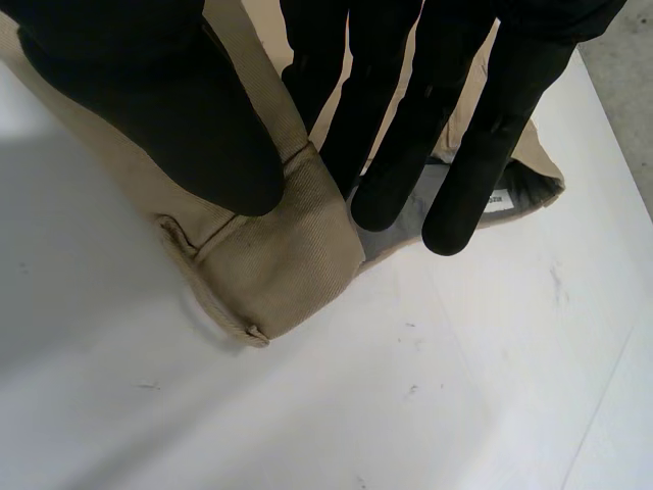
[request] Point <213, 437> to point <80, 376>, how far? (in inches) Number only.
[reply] 2.1
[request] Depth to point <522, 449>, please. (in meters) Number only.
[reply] 0.260
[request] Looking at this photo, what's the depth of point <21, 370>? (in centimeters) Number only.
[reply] 12.4
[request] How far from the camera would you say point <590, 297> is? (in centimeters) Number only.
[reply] 38.3
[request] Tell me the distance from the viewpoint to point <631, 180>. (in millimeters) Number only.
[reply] 591
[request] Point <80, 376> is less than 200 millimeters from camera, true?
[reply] yes
